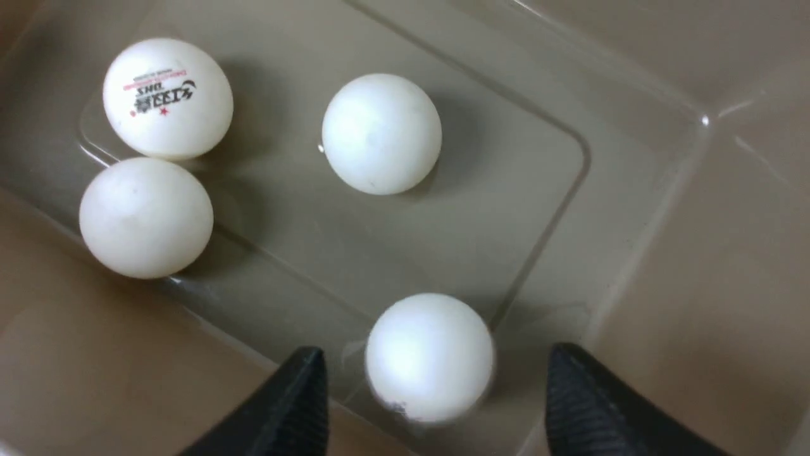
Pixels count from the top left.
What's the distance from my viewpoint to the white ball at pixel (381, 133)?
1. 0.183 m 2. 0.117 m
1. 0.183 m
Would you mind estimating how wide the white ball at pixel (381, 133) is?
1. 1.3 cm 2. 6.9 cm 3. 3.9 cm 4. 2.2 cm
3. 3.9 cm
